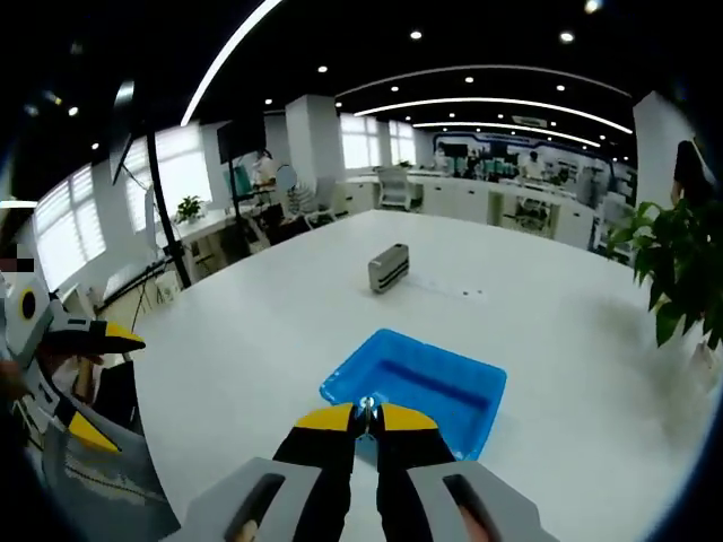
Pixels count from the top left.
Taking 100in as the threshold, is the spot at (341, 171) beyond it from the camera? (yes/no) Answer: Yes.
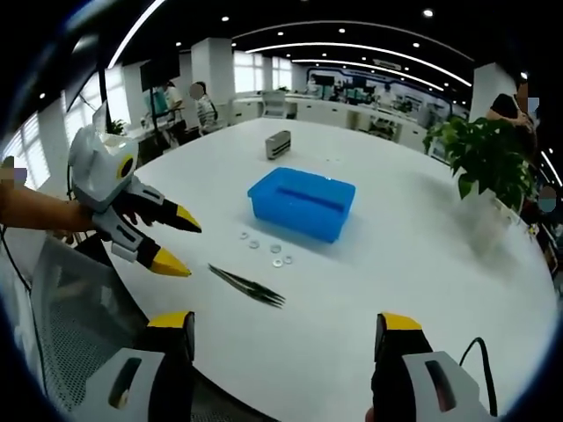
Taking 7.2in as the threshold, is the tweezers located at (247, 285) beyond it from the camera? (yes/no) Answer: Yes.
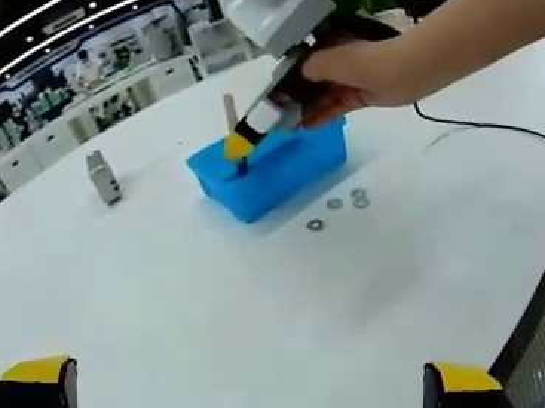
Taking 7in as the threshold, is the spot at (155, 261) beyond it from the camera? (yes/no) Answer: Yes.
